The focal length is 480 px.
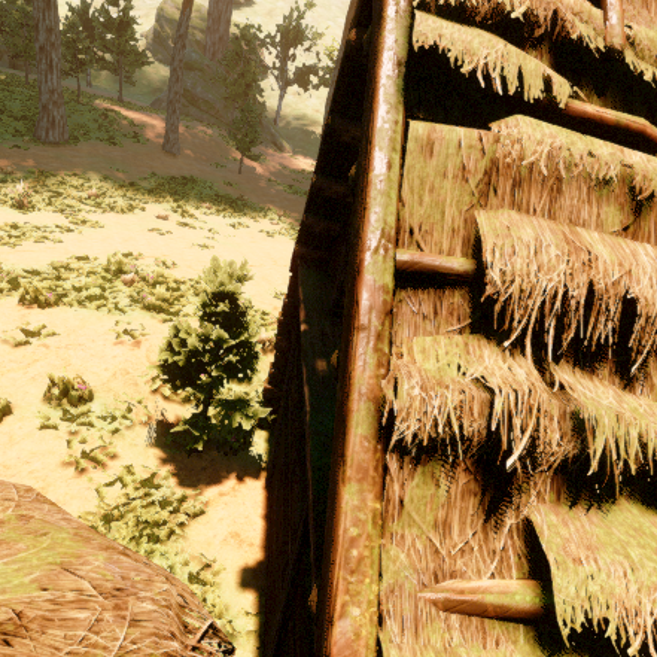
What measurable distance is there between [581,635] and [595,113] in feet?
9.33

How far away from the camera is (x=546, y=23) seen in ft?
9.86

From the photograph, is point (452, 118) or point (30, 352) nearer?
point (452, 118)

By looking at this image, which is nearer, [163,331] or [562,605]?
[562,605]

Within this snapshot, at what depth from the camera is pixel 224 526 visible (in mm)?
7345

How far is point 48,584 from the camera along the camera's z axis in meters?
1.34

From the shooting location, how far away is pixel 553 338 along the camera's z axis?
7.80 ft

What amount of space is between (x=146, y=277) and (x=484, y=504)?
12.0 meters

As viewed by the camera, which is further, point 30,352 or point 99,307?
point 99,307

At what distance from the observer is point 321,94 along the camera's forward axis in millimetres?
49472

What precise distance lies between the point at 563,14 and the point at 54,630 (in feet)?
12.7

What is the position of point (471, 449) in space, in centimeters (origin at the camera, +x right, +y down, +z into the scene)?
(63, 53, 198)

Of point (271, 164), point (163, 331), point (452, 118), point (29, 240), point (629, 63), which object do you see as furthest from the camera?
point (271, 164)

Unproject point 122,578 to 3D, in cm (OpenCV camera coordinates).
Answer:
(-66, 82, 153)

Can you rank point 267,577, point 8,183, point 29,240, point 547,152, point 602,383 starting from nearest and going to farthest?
point 602,383
point 547,152
point 267,577
point 29,240
point 8,183

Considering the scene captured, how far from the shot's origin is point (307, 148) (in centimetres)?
4193

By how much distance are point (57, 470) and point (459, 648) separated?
24.3 feet

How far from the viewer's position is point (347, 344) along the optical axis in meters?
2.26

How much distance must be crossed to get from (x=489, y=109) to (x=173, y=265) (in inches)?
502

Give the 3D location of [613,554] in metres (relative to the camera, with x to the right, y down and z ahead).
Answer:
(1.19, 0.94, 1.80)

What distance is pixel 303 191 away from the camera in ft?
96.3

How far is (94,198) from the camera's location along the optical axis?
19507mm

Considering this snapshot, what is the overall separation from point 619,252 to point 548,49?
1465 millimetres
